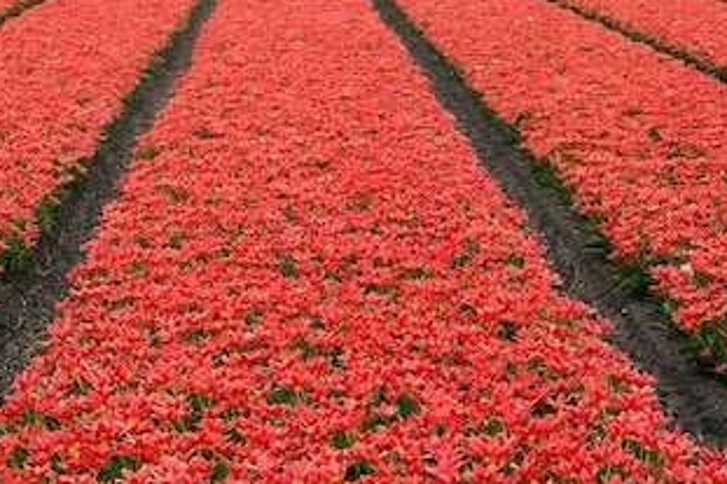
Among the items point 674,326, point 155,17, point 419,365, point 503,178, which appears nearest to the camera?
point 419,365

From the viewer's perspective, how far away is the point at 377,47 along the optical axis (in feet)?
56.6

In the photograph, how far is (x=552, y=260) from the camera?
9.34 meters

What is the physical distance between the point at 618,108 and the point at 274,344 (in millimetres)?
7880

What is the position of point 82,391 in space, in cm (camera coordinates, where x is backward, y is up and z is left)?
(-604, -87, 162)

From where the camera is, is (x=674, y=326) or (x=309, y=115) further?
(x=309, y=115)

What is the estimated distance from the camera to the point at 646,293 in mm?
8614

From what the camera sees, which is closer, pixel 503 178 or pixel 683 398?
pixel 683 398

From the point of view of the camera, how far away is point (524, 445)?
18.3 ft

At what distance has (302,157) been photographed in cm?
1072

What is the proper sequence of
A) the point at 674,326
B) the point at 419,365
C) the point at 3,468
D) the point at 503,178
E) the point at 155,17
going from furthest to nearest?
the point at 155,17 > the point at 503,178 > the point at 674,326 > the point at 419,365 > the point at 3,468

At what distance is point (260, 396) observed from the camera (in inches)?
229

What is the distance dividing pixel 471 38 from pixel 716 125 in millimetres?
6599

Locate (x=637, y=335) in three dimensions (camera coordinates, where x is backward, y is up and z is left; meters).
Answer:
(-8.01, -0.67, -1.97)

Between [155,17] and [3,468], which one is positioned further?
[155,17]

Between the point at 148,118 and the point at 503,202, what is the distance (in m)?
5.99

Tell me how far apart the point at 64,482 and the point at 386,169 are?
606cm

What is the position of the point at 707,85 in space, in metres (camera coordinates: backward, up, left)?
(-14.60, 2.09, -4.53)

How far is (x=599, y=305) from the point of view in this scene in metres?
8.53

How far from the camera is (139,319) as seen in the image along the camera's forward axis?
690 centimetres

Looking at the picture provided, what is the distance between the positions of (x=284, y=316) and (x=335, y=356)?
23.2 inches

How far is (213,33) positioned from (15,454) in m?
14.2

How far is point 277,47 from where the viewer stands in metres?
16.9
